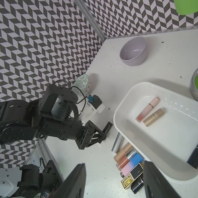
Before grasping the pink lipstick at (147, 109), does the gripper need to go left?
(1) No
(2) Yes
1
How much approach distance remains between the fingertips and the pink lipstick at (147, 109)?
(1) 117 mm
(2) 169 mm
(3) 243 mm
3
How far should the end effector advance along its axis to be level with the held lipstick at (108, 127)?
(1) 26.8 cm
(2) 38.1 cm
1
